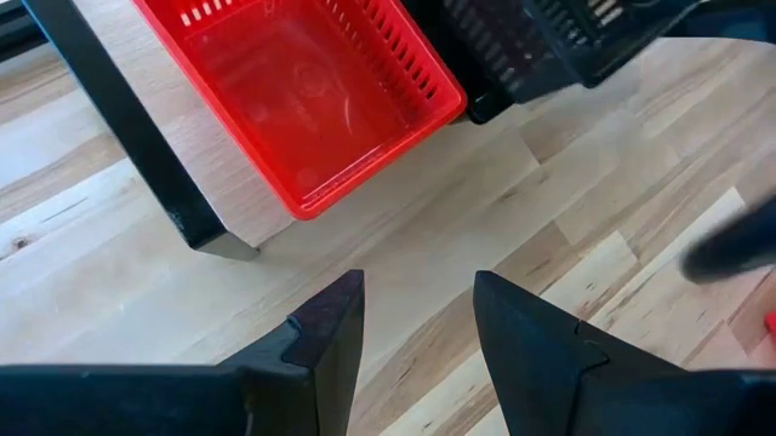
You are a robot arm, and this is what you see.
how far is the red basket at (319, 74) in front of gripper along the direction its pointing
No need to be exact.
about 20 centimeters

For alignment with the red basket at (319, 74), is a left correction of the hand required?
yes

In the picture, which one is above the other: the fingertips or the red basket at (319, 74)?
the red basket at (319, 74)

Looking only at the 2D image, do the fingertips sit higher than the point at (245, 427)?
yes

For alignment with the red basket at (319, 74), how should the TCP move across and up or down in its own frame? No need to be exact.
6 centimeters left / 6 centimeters up

